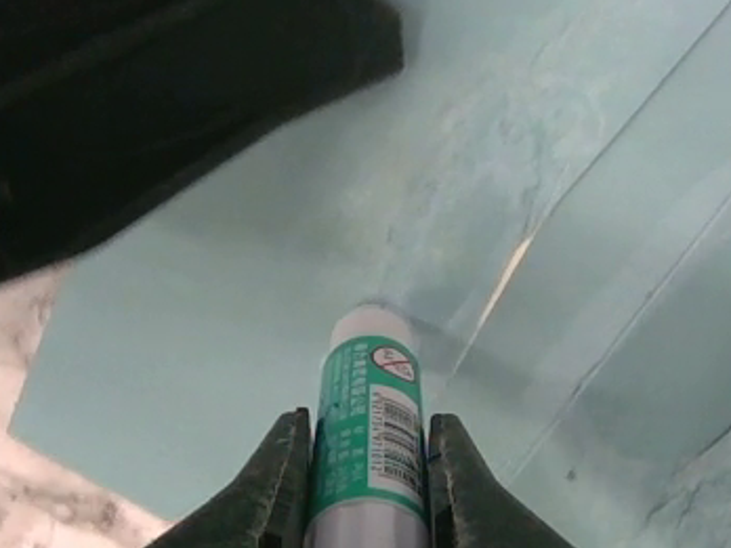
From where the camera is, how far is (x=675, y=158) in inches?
5.90

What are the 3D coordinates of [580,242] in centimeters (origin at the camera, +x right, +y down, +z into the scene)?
(4.2, -0.6, 16.0)

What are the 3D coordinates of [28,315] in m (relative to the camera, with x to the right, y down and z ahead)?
(-0.081, 0.010, 0.202)

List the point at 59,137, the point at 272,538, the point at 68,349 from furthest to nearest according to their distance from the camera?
the point at 68,349, the point at 59,137, the point at 272,538

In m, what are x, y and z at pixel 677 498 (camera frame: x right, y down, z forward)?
(0.069, 0.050, 0.176)

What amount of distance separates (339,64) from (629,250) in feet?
0.216

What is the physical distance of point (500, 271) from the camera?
6.53 inches

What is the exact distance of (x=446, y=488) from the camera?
0.366 feet

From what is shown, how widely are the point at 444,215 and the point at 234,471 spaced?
0.280ft

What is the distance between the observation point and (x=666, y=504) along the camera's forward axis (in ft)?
0.580

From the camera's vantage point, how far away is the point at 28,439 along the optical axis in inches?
8.52

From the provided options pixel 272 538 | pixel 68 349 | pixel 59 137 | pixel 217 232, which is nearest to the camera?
pixel 272 538

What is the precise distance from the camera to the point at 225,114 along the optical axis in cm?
13.0

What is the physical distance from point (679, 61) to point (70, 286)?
0.140 m

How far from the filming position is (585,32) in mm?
146

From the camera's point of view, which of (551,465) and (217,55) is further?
(551,465)

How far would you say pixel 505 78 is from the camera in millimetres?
152

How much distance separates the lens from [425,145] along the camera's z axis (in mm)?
161

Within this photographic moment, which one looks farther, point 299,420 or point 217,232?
point 217,232

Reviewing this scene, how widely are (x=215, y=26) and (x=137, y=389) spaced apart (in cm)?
10.6

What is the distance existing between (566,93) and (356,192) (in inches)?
1.78

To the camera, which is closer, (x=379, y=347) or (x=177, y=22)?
(x=177, y=22)

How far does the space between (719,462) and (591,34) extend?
0.307ft
